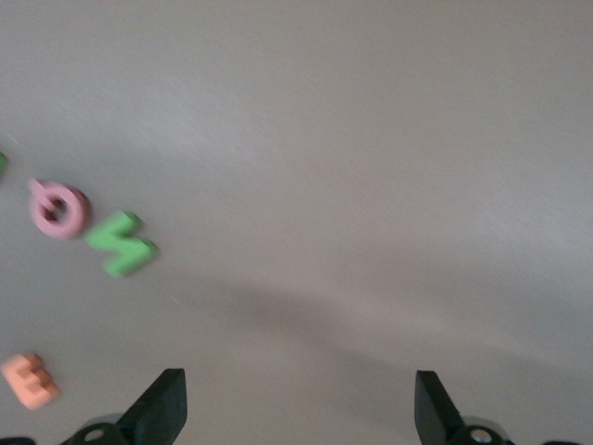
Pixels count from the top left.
Operator: What lateral and vertical jog brings the TCP onto the line toward the zigzag green letter seen at (x=122, y=244), in metres?
Robot: 0.115 metres left and 0.056 metres up
Operator: What do the fingertips have to move, sideways, up/down and forward/back, to reach the pink letter seen at (x=59, y=210), in metres?
Robot: 0.160 metres left, 0.077 metres up and 0.091 metres forward
Operator: L/R offset to the orange letter seen at (x=30, y=380) from the tips, in metres?
Robot: 0.184 metres left
Operator: Moving forward 0.11 metres along where it's aimed, does the hand stay short of the zigzag green letter seen at (x=122, y=244)? Yes or no?
Robot: No
